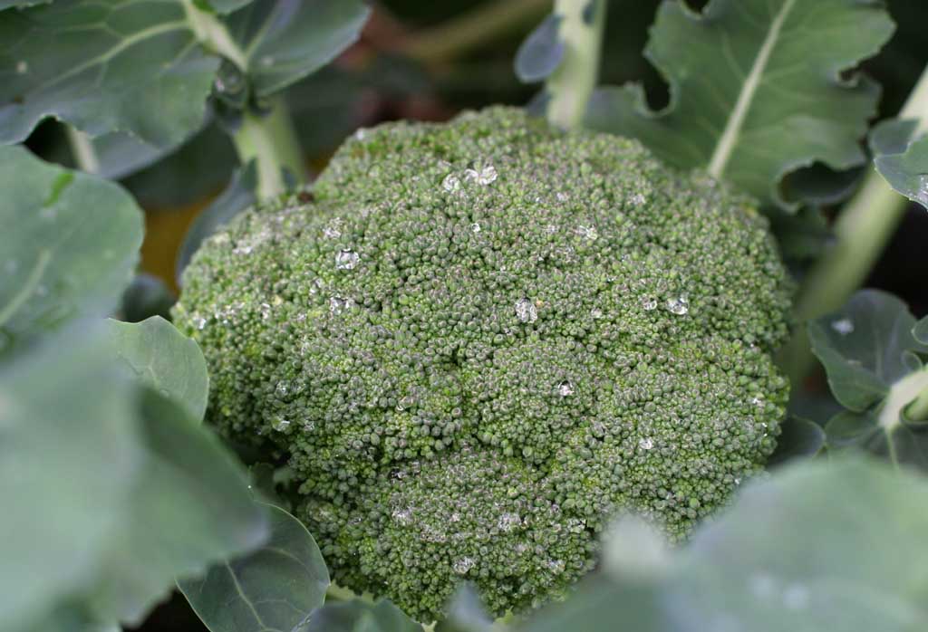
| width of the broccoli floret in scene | 0.135 meters |
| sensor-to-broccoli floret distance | 0.302 meters |
